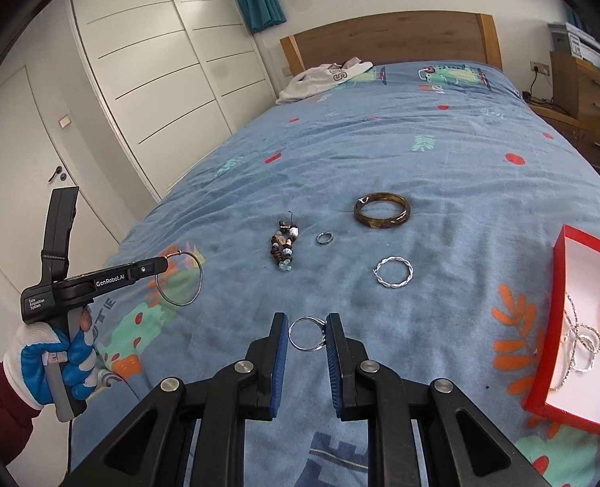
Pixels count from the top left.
the bed @ <439, 155> distance from viewpoint (centimetres): 38.0
shallower of point <435, 71> and point <446, 344>: point <446, 344>
point <190, 241> observed depth (centimetres): 43.3
point <386, 176> depth from viewpoint (centimetres): 36.4
